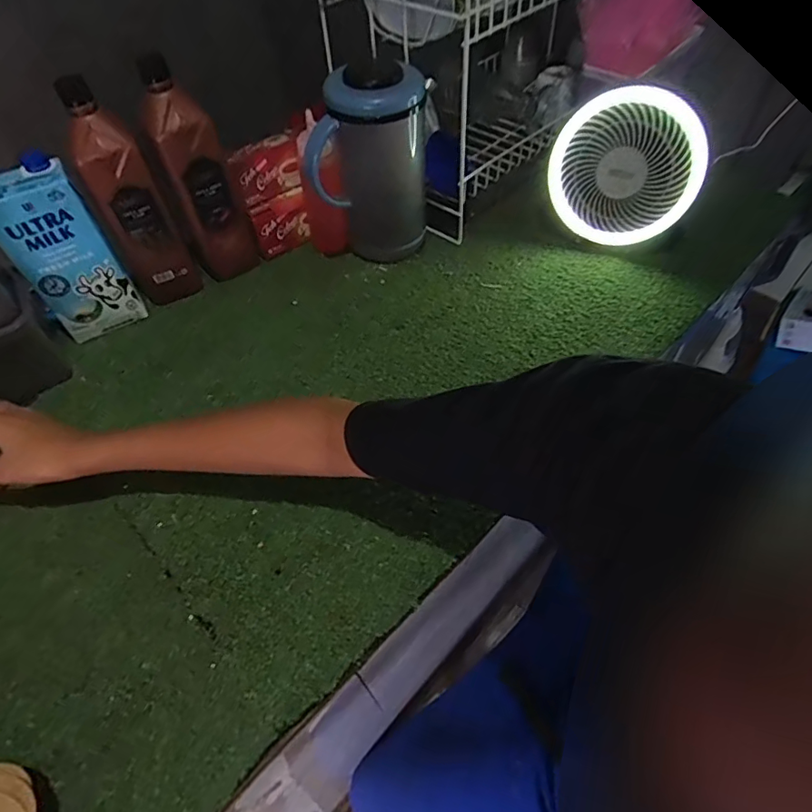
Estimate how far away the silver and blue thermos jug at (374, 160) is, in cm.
67.7
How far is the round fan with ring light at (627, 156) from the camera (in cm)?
65.7
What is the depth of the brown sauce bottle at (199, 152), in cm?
64.8
